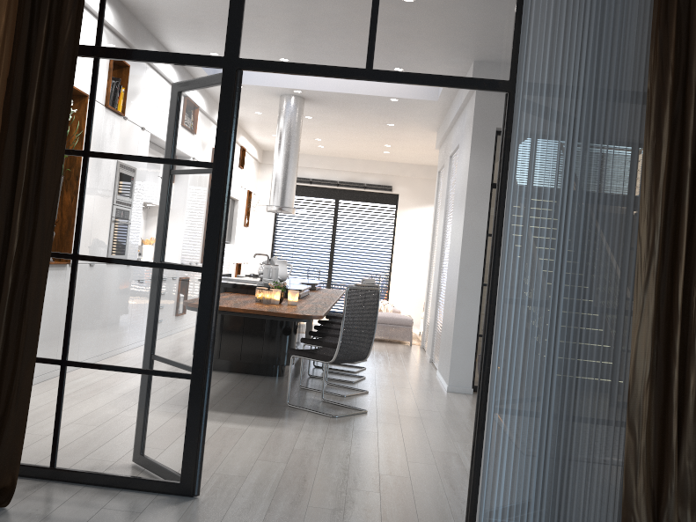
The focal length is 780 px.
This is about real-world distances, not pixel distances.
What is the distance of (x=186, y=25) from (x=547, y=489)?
2.76 metres

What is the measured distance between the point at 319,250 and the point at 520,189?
13.1m

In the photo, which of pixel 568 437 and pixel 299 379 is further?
pixel 299 379

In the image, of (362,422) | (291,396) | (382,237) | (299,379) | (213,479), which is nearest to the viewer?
(213,479)

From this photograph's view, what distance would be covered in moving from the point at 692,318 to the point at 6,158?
311 centimetres

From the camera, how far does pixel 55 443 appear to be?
12.5ft

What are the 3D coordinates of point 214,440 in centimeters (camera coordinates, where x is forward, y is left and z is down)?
(494, 85, 113)

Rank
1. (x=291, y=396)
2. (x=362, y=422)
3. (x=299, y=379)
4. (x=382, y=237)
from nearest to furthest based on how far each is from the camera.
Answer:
(x=362, y=422) < (x=291, y=396) < (x=299, y=379) < (x=382, y=237)

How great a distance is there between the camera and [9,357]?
3.47 meters

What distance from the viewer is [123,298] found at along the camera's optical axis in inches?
150

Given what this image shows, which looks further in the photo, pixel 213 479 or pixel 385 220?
pixel 385 220

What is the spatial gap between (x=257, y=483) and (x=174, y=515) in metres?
0.68

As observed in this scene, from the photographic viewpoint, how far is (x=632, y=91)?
11.5 ft

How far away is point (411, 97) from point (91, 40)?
257 inches

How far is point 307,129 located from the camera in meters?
13.1

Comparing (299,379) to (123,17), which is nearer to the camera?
(123,17)

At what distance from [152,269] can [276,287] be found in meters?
2.79

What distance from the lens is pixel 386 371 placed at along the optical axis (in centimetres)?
898

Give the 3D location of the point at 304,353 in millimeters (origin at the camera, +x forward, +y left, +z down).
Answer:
(6232, 352, 735)

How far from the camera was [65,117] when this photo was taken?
135 inches

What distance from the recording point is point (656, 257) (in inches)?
132

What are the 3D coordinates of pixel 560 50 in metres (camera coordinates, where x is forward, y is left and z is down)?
(3.49, -0.95, -0.94)

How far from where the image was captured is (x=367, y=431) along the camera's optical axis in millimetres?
5668
